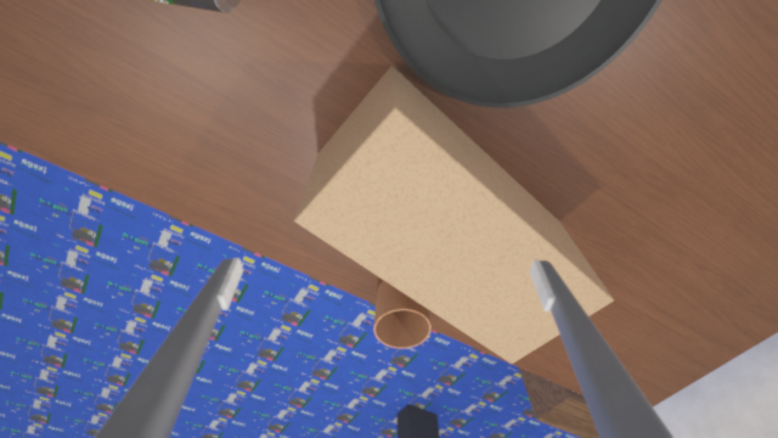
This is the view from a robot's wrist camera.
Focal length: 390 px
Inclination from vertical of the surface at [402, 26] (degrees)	65°
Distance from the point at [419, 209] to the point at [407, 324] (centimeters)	21.3 cm
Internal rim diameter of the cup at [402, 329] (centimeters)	5.3 cm
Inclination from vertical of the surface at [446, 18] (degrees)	90°
